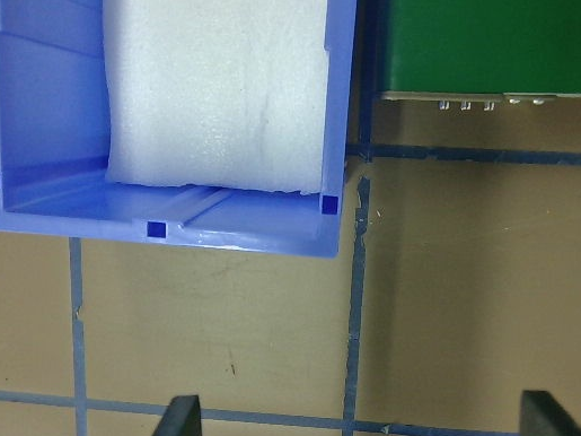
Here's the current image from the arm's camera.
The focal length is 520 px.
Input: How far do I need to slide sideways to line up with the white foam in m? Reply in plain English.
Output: Measured left/right from the fingertips, the white foam sits 0.086 meters left.
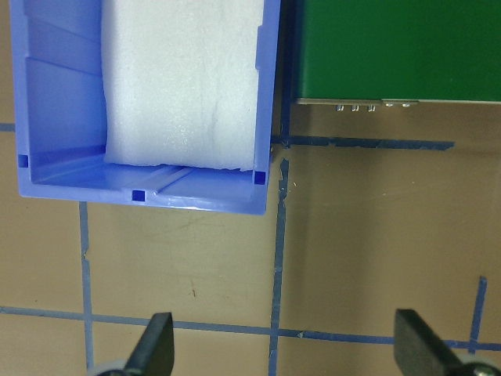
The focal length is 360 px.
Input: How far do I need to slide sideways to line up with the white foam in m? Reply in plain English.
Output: Measured left/right from the fingertips, the white foam sits 0.089 meters left.
